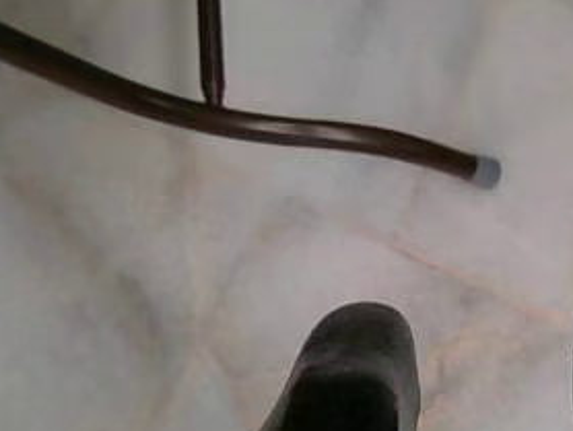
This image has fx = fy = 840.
distance from camera to pixel (x=178, y=240), in centimeters?
~75.3 centimeters
what depth is pixel (x=283, y=56) at
Give it in centimeters.
~78.5 centimeters
Depth estimate for pixel (x=442, y=141), please. Give it in centimeters.
~72.5 centimeters
